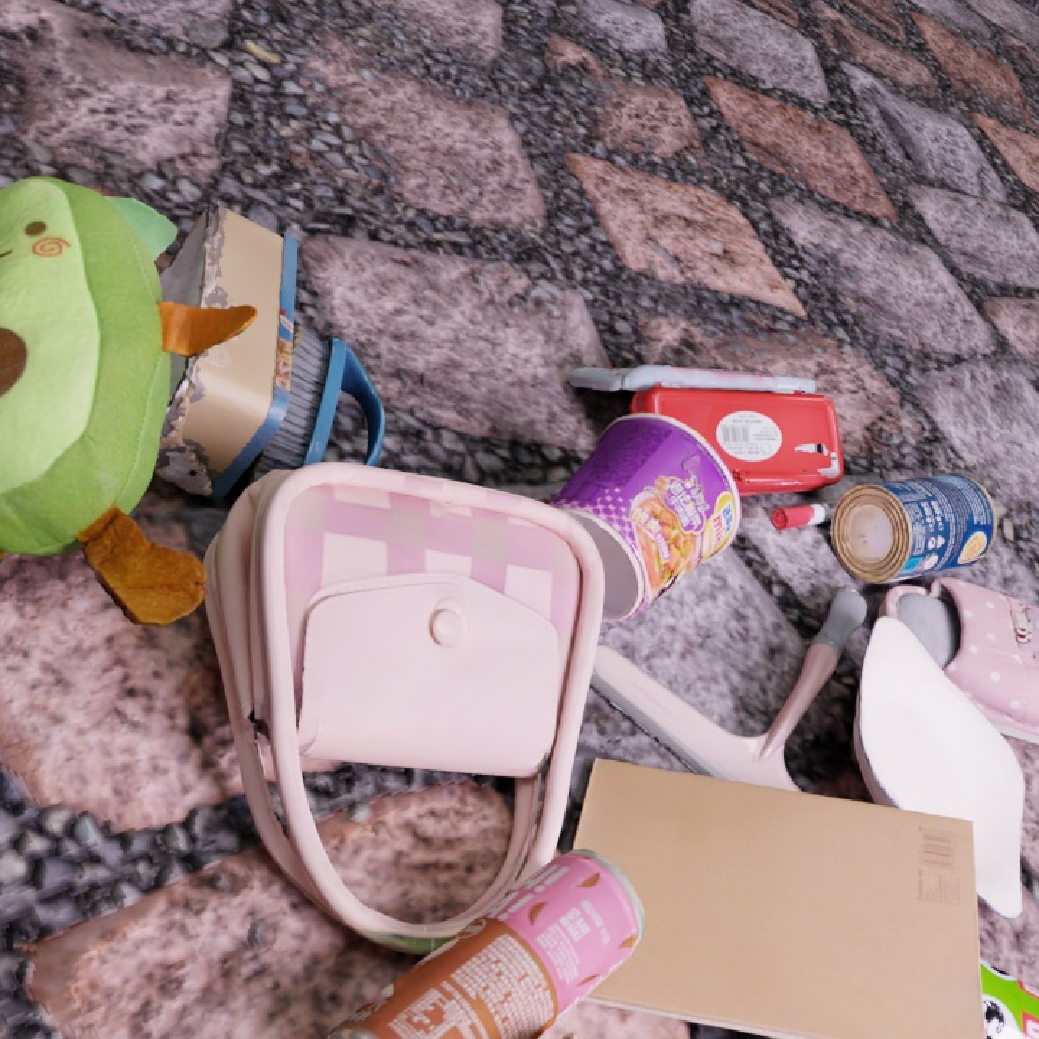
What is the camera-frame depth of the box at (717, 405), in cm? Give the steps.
Edge pixels: (573, 386), (835, 408)
True span across the view ≈ 19.8 cm
Span in pixels = √((835 − 573)² + (408 − 386)²) = 263 px
Focal length ≈ 1320 px
Depth = focal length × true span / span in pixels = 1320 × 19.8 / 263 = 99.4 cm
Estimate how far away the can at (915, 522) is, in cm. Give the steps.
Edge pixels: (830, 533), (1000, 513)
True span across the view ≈ 12.9 cm
Span in pixels = √((1000 − 830)² + (533 − 513)²) = 171 px
Depth = focal length × true span / span in pixels = 1320 × 12.9 / 171 = 99.6 cm
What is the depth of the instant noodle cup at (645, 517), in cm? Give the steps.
Edge pixels: (603, 603), (740, 497)
True span across the view ≈ 10.6 cm
Span in pixels = √((740 − 603)² + (603 − 497)²) = 173 px
Depth = focal length × true span / span in pixels = 1320 × 10.6 / 173 = 80.9 cm
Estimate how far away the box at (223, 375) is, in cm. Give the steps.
Edge pixels: (218, 206), (210, 494)
True span across the view ≈ 16.5 cm
Span in pixels = √((218 − 210)² + (494 − 206)²) = 288 px
Depth = focal length × true span / span in pixels = 1320 × 16.5 / 288 = 75.6 cm
